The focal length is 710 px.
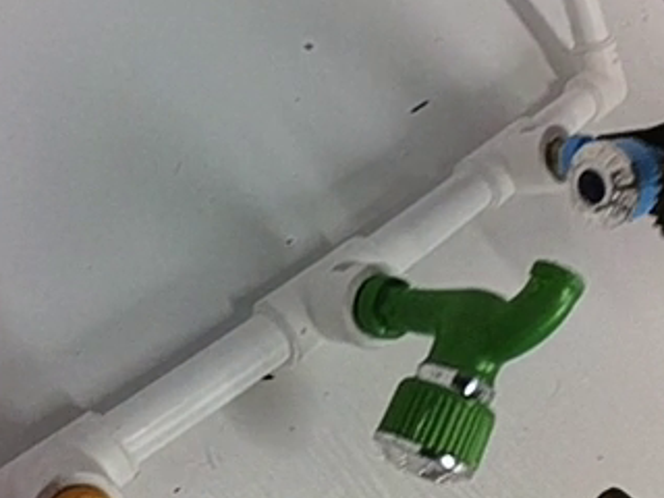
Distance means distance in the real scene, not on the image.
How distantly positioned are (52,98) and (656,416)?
0.407m

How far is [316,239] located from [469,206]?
3.49 inches

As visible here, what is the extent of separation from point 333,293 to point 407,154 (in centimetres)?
13.0

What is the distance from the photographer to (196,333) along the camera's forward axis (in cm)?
32.6

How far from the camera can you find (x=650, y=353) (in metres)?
0.434

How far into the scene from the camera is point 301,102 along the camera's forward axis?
0.389m

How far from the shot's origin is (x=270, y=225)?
0.358 m

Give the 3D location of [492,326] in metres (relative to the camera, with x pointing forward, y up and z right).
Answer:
(0.246, -0.028, 0.057)

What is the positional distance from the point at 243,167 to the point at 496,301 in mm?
166

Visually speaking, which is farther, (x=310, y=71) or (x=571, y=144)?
(x=310, y=71)

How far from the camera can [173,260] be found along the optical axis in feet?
1.091

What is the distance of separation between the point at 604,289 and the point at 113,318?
0.302 m

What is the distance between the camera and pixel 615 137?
1.025 ft

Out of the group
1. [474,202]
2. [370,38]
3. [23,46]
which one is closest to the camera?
[23,46]

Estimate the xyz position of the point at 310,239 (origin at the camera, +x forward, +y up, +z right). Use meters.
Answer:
(0.364, 0.005, -0.011)

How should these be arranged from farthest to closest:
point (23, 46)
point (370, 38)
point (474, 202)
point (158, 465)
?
point (370, 38) → point (474, 202) → point (23, 46) → point (158, 465)

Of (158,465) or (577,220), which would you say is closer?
(158,465)

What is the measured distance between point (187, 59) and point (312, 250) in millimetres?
124

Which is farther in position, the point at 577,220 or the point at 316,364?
the point at 577,220

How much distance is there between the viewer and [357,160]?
0.391 metres

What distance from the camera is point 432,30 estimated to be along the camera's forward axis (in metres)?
0.447

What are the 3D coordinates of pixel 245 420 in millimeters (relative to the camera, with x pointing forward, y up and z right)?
(322, -80, -39)

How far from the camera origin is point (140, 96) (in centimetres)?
35.1
